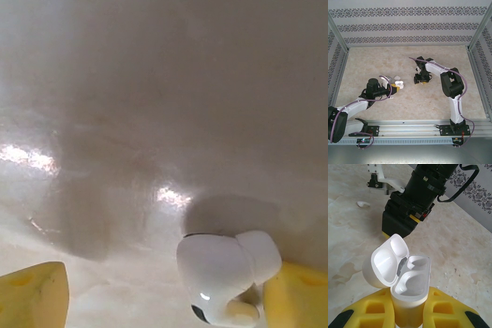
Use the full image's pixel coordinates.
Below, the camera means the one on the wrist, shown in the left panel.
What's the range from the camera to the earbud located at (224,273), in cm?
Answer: 7.8
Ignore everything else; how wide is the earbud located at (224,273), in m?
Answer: 0.019
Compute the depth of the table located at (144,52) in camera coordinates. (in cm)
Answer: 7.2
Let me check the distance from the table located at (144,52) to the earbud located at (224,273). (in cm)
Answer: 4.8
